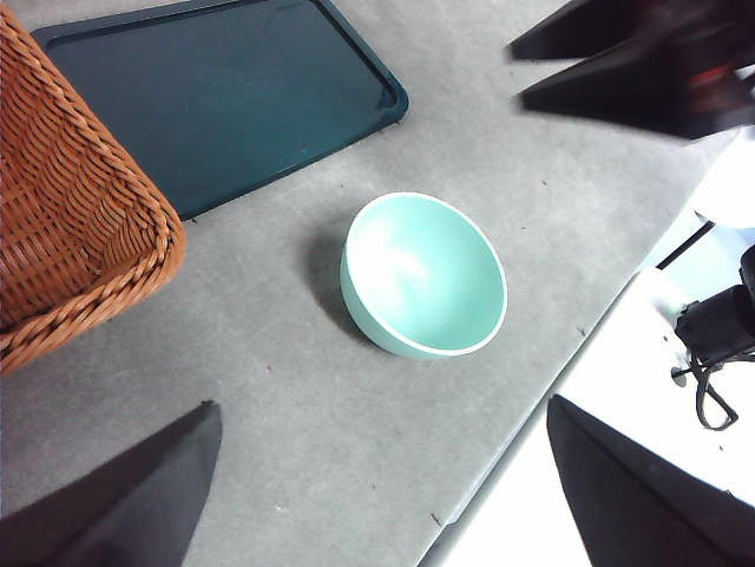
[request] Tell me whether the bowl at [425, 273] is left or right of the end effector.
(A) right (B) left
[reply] A
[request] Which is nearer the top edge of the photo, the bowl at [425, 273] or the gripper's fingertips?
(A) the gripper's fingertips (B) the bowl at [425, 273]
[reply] B
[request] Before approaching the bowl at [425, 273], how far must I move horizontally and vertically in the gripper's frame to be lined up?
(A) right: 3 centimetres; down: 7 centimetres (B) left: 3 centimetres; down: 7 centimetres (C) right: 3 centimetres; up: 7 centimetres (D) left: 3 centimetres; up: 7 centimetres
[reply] A
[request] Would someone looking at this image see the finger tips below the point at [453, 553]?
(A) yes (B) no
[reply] B
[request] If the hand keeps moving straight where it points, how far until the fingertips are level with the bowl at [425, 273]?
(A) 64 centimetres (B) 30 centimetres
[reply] B
